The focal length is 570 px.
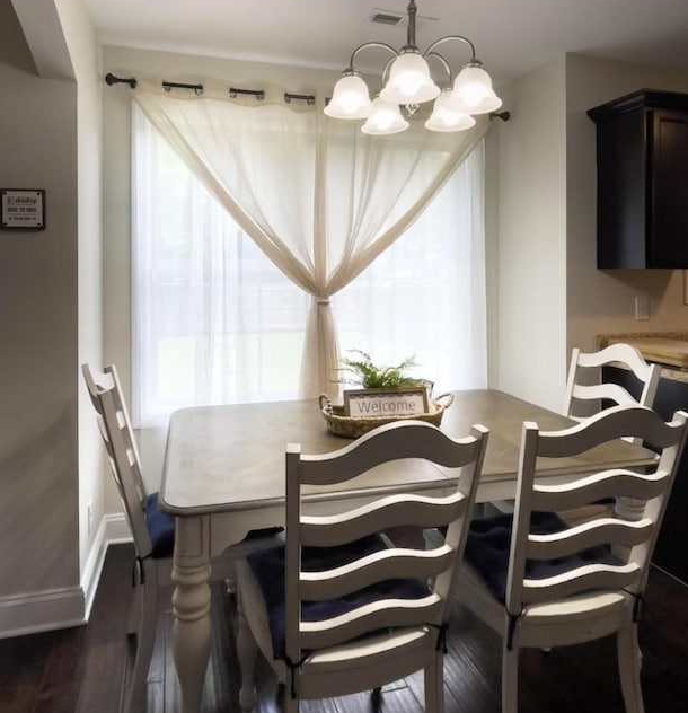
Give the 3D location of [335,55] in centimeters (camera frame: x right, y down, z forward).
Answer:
(-4, -150, 288)

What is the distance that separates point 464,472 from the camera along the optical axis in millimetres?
1270

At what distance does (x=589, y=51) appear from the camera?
9.28 ft

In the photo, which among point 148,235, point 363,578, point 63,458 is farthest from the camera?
point 148,235

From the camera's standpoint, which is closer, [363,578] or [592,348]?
[363,578]

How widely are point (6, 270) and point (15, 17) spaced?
86 centimetres

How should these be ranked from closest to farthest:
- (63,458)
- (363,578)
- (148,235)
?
(363,578)
(63,458)
(148,235)

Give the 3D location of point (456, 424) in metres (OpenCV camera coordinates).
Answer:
(0.39, 0.24, 2.00)

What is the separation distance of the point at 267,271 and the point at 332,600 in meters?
1.95

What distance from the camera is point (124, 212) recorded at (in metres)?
2.76

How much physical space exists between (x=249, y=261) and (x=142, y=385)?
824mm

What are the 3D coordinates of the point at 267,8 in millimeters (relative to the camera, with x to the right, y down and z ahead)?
(-317, -1447, 2392)

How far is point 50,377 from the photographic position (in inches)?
82.1

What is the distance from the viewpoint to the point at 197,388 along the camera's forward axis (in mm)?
2890

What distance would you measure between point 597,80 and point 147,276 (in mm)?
2462

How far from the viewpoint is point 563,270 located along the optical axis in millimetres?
2908

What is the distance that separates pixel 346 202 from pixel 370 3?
925 millimetres

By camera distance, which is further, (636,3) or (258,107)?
(258,107)

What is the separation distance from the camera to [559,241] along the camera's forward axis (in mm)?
2921

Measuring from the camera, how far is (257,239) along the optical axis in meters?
2.88

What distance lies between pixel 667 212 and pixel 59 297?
267 cm

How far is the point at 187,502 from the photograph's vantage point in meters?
1.33

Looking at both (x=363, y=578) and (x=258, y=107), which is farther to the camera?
(x=258, y=107)
